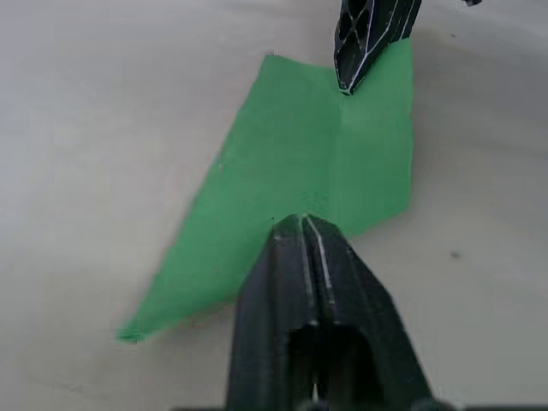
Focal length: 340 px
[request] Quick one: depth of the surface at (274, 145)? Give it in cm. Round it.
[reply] 13 cm
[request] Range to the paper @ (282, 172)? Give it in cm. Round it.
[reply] 12 cm
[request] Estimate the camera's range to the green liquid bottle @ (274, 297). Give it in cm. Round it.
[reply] not visible
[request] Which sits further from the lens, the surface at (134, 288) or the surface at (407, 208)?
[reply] the surface at (407, 208)
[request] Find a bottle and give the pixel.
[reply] can't see any bottle
